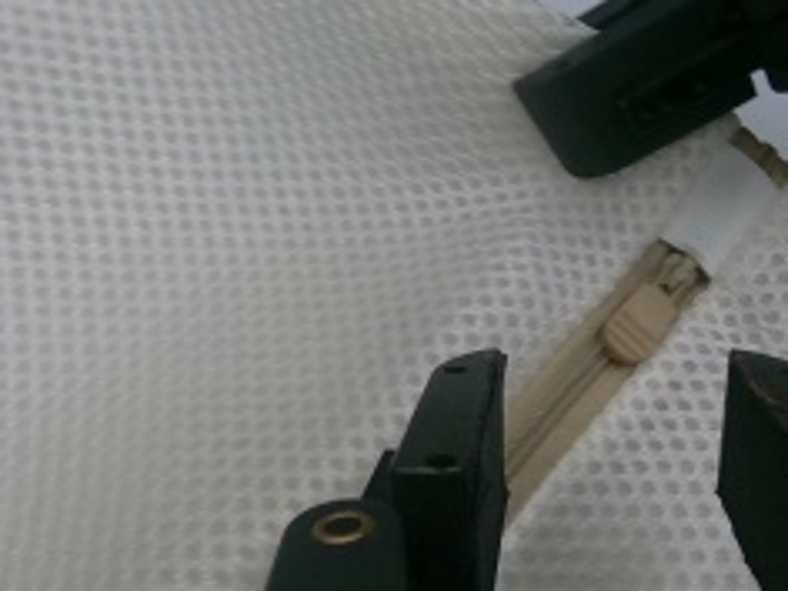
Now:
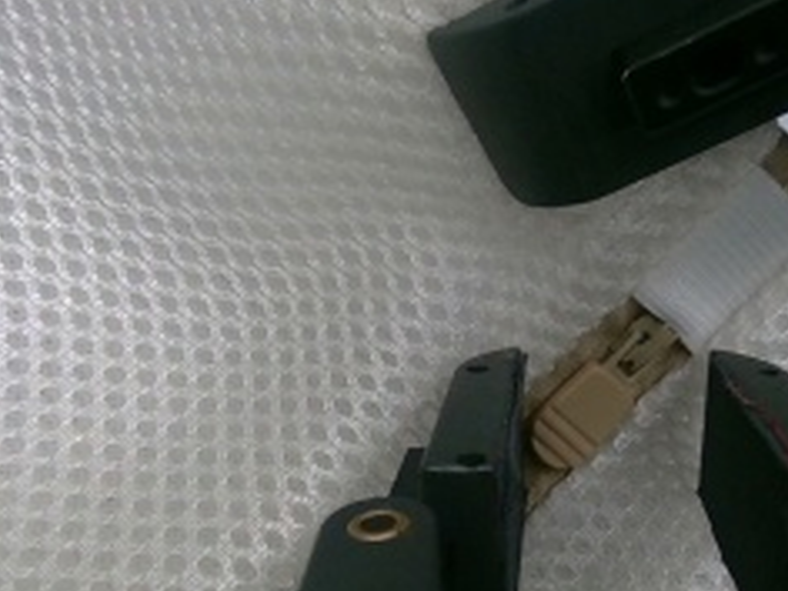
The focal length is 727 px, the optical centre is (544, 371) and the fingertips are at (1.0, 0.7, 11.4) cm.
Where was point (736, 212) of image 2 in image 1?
[722, 173]
